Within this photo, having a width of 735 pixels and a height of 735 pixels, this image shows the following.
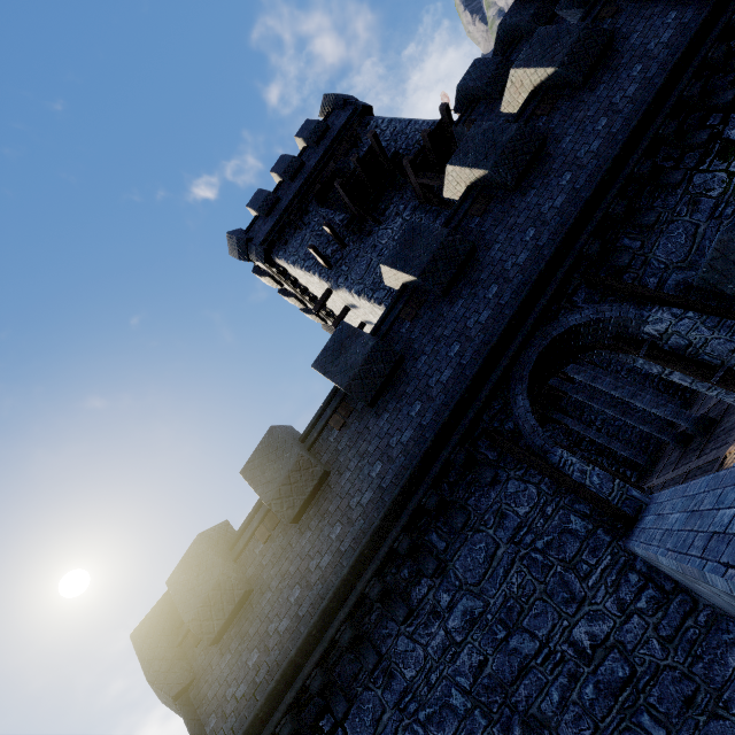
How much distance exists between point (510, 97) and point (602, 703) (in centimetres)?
1300

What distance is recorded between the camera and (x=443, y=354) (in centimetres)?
787

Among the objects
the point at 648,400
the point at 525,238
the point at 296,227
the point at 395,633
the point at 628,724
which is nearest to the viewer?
the point at 628,724

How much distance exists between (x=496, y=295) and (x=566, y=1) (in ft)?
30.1

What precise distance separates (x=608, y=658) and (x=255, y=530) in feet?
22.4

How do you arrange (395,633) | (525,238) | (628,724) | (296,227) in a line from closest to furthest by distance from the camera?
(628,724) < (395,633) < (525,238) < (296,227)

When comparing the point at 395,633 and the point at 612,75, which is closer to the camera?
the point at 395,633

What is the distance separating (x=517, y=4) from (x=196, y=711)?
23.9 metres

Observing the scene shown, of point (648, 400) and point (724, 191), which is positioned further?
point (648, 400)

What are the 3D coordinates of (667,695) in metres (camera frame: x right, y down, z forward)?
(4.14, 4.52, 5.06)

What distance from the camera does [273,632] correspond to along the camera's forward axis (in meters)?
7.41

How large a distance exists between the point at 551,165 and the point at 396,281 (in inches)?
169

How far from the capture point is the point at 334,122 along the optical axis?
21.2 meters

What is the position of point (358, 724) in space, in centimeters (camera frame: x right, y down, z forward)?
(-15, 641, 660)

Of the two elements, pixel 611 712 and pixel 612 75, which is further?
pixel 612 75

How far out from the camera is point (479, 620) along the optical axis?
6.33m

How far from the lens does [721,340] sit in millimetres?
6051

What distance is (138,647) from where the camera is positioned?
820cm

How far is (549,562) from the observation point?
243 inches

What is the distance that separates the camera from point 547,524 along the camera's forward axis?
251 inches

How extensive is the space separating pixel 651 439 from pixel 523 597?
19.7m

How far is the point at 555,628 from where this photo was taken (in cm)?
584

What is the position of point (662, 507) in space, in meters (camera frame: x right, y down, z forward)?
(3.72, 1.76, 4.64)
